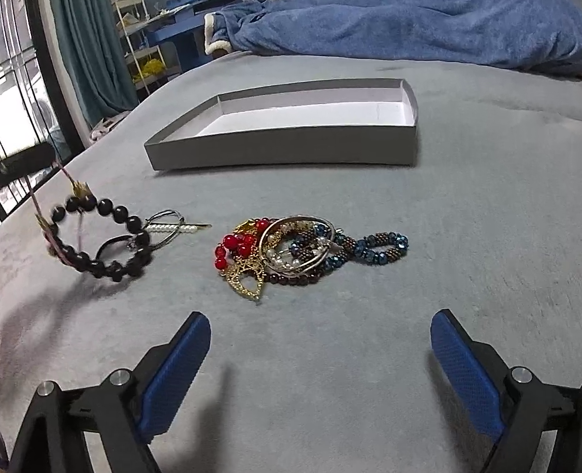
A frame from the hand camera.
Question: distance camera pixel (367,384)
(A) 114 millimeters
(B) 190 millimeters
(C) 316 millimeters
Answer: A

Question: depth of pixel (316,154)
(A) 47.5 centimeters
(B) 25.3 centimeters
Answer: B

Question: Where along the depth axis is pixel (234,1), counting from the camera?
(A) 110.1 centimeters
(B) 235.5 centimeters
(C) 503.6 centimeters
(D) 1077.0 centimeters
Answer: A

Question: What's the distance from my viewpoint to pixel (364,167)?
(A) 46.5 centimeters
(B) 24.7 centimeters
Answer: B

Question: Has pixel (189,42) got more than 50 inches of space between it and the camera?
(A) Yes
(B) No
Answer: A

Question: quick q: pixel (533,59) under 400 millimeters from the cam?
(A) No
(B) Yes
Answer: A

